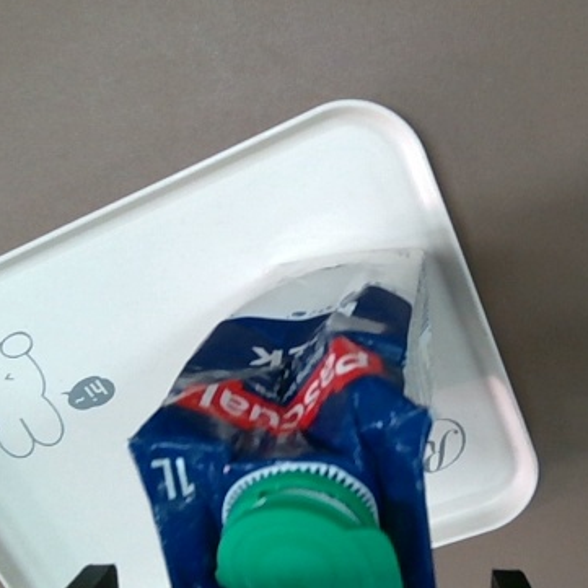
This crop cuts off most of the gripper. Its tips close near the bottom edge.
In the wrist camera image, the vertical offset of the green cap from the gripper's pointing line is 30 millimeters up.
In the tool frame, the white tray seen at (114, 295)'s up/down displacement from the approach line is 72 millimeters up.
To line up with the white tray, the gripper must shift left.
Along the tool axis, the white tray sits beyond the tool tip by 152 millimeters.
